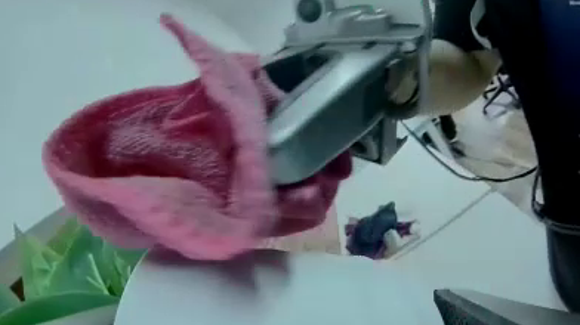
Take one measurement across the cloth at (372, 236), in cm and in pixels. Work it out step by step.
True span ≈ 23.0 cm
Edges: (347, 249), (401, 222)
Span in pixels = √((401 - 347)² + (249 - 222)²) = 60 px
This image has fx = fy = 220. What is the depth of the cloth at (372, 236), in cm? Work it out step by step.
Distance from the camera = focal length × true span / span in pixels = 220 × 23.0 / 60 = 84.3 cm
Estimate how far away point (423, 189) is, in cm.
85.2
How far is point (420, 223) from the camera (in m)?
0.75
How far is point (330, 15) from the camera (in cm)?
12.5
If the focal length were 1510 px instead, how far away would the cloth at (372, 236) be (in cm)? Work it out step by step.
Distance from the camera = focal length × true span / span in pixels = 1510 × 23.0 / 60 = 578.8 cm
